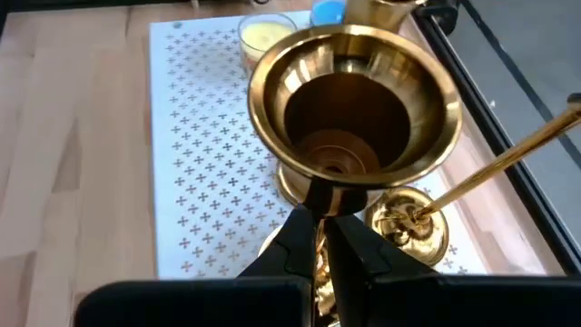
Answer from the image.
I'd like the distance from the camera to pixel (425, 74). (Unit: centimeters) About 9.1 centimeters.
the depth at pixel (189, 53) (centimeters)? About 28.8 centimeters.
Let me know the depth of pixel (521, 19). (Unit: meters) About 2.033 meters.
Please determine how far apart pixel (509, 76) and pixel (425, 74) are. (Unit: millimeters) About 2143 millimeters.
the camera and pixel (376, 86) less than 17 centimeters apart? Yes.
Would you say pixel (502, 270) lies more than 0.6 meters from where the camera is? No.
